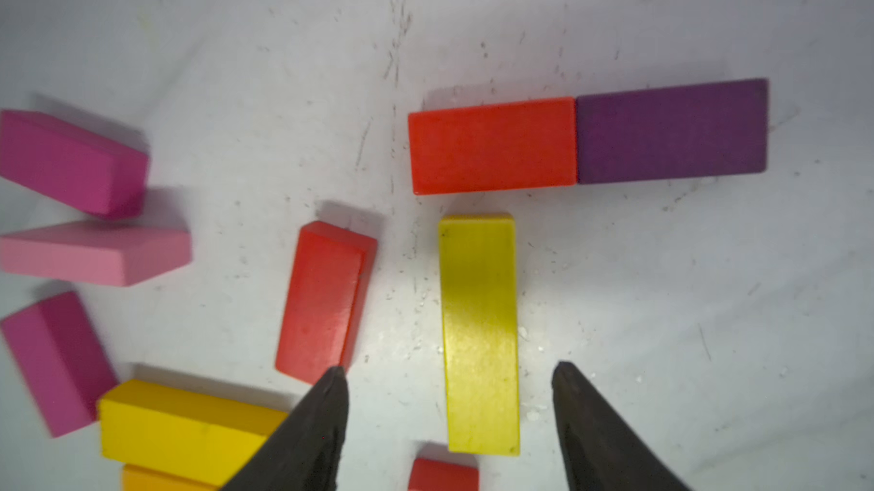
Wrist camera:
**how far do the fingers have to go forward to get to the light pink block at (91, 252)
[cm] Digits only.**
4.0

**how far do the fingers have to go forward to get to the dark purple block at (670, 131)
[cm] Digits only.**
4.5

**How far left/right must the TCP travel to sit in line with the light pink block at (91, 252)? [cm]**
left 13.9

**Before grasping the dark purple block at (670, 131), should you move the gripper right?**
Yes.

